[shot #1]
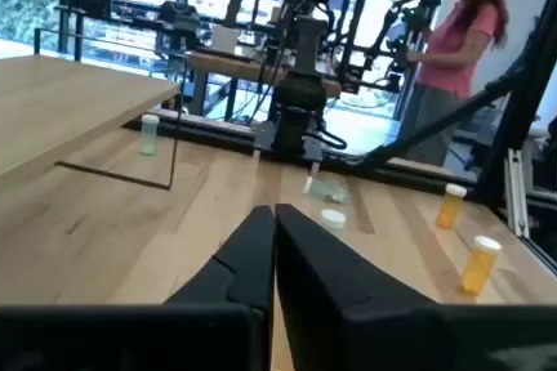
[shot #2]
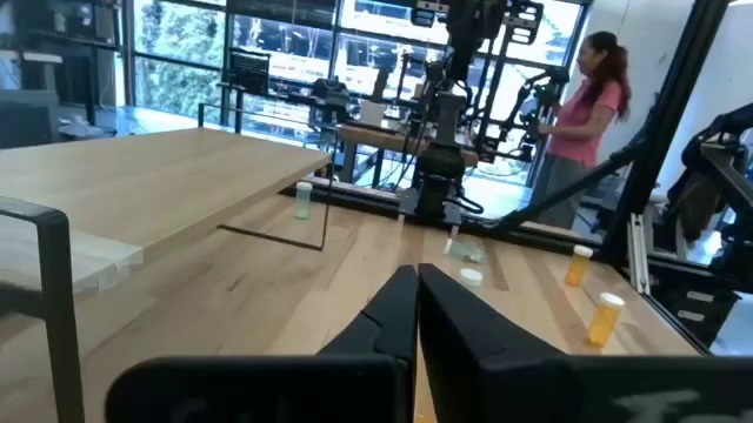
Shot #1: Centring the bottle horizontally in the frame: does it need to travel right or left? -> Left.
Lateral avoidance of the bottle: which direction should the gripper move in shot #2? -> Left.
